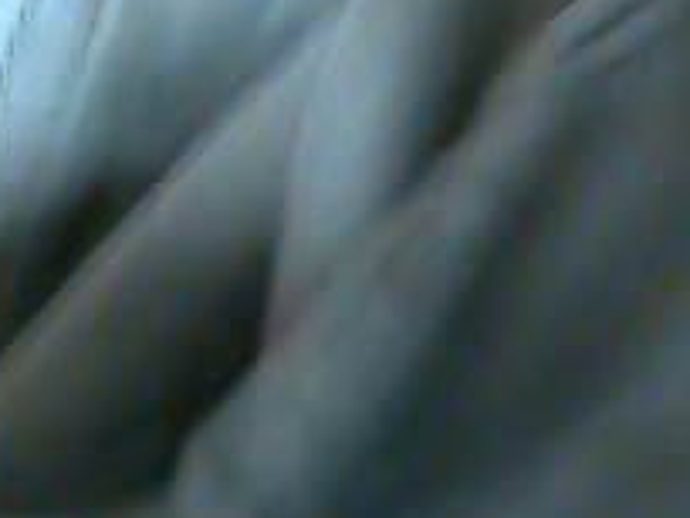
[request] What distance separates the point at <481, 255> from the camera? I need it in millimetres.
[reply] 122 mm
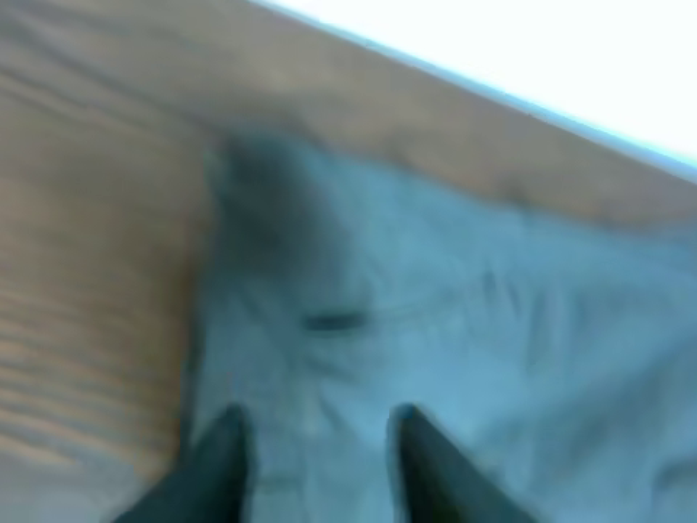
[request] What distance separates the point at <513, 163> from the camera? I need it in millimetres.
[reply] 418 mm
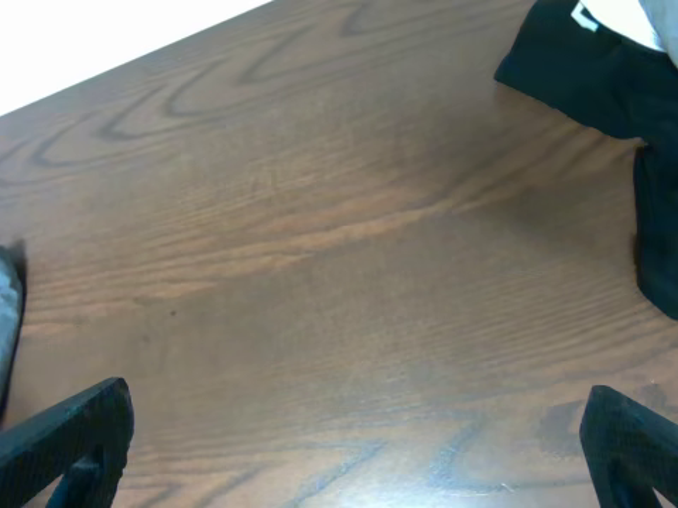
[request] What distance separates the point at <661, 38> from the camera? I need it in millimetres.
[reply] 345 mm
